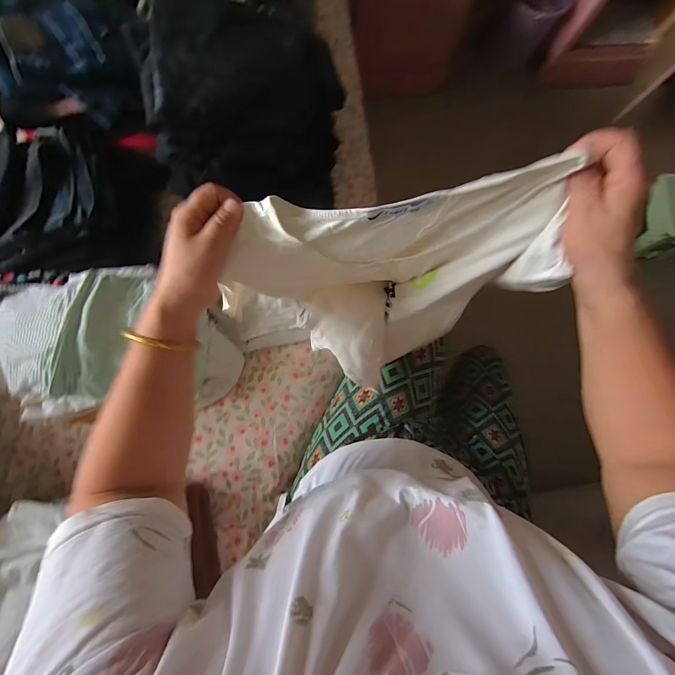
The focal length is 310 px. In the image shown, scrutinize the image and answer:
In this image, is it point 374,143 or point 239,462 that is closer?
point 239,462

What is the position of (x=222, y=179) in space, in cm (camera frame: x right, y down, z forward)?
(-18.9, -26.1, 51.5)

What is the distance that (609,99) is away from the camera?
1.02 m

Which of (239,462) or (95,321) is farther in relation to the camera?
(239,462)

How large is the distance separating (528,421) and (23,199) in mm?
1403

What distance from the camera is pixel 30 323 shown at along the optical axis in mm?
460

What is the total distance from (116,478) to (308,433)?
345mm

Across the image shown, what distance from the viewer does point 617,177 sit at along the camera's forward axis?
0.24 m

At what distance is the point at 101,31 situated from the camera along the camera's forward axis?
18.98 inches

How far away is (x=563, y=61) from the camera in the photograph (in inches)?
41.24

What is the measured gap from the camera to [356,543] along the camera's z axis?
23.7 cm

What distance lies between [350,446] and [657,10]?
66.98 inches

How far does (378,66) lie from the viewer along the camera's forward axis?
996mm

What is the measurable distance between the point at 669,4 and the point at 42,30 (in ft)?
5.48

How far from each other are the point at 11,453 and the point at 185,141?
0.57 metres

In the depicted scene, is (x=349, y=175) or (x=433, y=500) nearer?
(x=433, y=500)

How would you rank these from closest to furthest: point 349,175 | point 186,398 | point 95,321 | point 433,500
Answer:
point 433,500
point 186,398
point 95,321
point 349,175

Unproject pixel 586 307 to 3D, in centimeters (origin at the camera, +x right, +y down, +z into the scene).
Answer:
(23.6, -2.9, 29.7)

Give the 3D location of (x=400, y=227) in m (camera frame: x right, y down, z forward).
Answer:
(0.062, -0.108, 0.305)

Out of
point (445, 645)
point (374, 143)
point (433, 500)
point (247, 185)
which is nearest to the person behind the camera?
point (445, 645)

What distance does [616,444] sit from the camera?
29.6cm

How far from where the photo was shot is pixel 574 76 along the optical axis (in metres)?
1.04

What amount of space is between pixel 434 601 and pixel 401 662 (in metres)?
0.05
